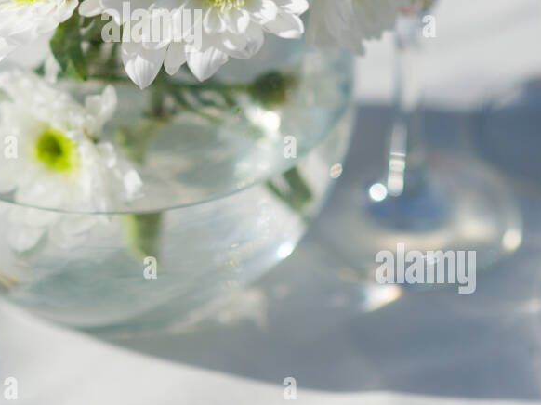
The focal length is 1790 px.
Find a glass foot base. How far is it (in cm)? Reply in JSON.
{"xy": [424, 223], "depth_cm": 64.6}
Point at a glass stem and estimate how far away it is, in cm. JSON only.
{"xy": [405, 111], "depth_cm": 64.7}
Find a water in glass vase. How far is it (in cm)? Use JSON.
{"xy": [164, 130], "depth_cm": 56.2}
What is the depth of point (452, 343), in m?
0.594
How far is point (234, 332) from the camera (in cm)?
59.9
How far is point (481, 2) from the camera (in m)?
0.732
